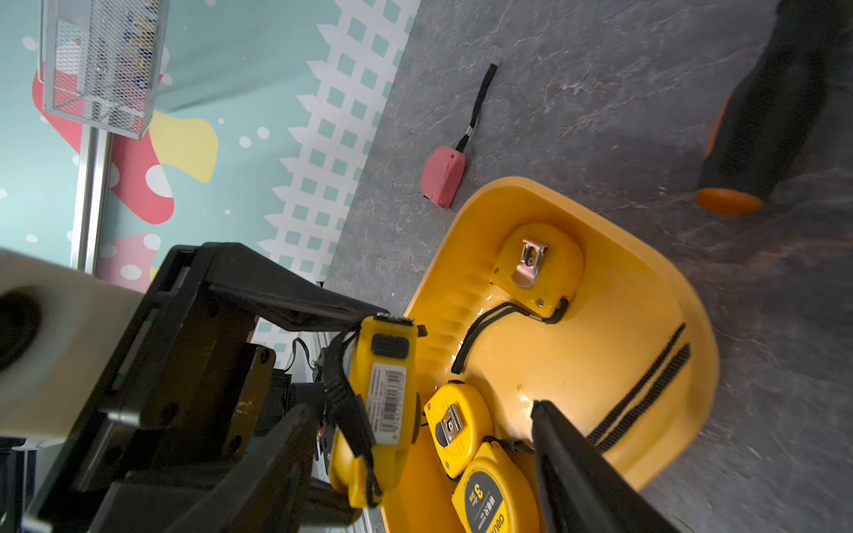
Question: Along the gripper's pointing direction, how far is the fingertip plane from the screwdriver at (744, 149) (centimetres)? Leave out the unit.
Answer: 7.2

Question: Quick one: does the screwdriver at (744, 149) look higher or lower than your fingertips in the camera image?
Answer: higher

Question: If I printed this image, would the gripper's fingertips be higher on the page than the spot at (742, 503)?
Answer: yes

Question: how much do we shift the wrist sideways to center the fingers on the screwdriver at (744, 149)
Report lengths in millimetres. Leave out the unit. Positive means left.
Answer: -138

